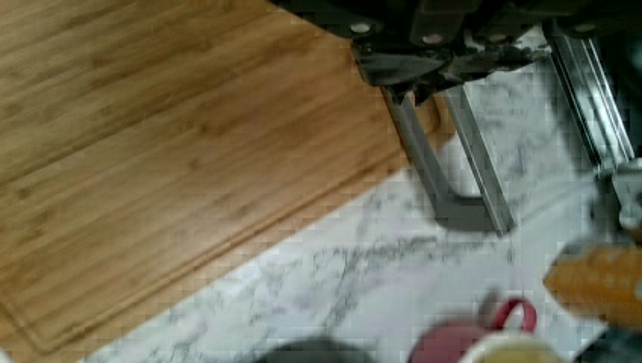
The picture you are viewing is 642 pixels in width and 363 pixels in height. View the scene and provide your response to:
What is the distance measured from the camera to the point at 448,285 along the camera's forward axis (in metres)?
0.43

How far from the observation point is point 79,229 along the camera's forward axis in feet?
1.16

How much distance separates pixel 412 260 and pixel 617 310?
6.63 inches

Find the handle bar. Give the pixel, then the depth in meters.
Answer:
(591, 97), 0.447 meters

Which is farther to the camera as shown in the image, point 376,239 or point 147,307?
point 376,239

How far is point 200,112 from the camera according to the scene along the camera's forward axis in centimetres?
38.1

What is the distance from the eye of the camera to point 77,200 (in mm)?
354

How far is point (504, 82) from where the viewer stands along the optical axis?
18.52 inches

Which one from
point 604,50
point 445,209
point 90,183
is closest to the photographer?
point 90,183

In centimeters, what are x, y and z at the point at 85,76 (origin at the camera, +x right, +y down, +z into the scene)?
(-18.7, -7.8, 36.2)

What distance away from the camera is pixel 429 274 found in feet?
1.41

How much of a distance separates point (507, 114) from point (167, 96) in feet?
1.06

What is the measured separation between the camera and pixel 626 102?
446mm

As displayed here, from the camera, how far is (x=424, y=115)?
1.399ft

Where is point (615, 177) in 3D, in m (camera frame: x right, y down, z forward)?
(0.273, 0.001, 0.445)

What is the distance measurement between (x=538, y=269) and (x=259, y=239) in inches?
10.84

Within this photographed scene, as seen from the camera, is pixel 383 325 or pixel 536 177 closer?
pixel 383 325

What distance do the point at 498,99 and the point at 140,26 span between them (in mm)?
337
